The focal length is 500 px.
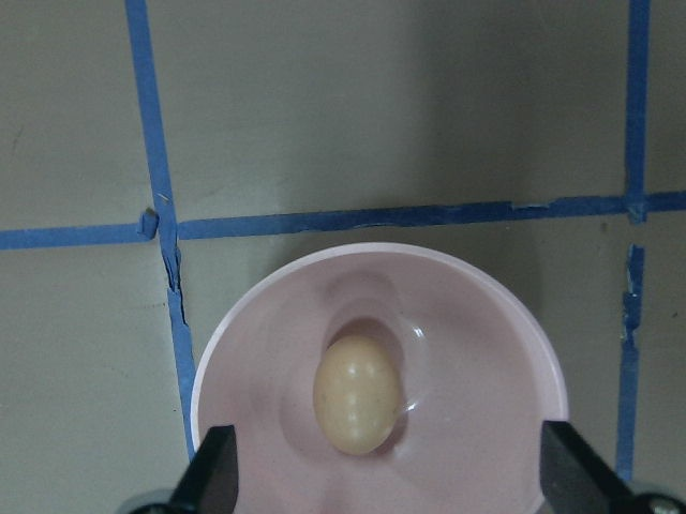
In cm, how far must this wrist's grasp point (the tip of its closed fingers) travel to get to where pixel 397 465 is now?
10.7

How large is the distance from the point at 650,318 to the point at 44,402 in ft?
1.08

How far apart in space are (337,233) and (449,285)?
6.9 cm

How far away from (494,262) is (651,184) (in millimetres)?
86

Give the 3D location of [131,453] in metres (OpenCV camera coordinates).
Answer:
(-0.120, 0.109, 0.277)

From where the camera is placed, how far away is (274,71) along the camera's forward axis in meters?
0.24

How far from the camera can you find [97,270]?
0.842 ft

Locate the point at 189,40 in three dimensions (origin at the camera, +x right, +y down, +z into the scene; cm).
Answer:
(-7.4, -10.4, 23.5)

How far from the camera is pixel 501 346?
0.711 ft

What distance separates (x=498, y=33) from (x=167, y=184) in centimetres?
17.6

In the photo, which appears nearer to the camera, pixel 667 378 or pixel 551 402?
pixel 551 402

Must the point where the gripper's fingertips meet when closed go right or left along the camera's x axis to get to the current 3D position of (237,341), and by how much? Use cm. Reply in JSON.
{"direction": "left", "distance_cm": 5.8}

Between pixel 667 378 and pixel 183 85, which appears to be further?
pixel 667 378

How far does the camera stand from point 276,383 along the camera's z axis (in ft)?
0.82

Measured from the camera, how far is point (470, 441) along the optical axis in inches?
9.50

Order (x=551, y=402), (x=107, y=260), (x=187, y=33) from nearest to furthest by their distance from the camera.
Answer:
(x=551, y=402) → (x=187, y=33) → (x=107, y=260)

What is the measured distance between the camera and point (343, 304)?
0.25 m

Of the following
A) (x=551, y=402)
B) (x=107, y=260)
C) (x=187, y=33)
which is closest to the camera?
(x=551, y=402)

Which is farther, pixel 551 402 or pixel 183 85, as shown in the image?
pixel 183 85

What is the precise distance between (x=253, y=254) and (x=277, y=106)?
7.4cm

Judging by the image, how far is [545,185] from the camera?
0.25 m

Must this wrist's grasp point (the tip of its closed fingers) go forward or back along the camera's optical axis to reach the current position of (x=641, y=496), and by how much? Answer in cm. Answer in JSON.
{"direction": "back", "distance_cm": 5.3}

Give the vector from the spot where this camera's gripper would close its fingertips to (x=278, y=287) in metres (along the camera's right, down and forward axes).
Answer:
(-0.040, -0.046, 0.039)

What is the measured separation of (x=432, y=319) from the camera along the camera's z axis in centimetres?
24.6

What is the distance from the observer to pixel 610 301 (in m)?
0.26

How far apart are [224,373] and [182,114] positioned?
0.13 m

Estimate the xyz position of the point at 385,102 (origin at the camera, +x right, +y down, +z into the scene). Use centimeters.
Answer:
(1.9, -7.6, 24.1)
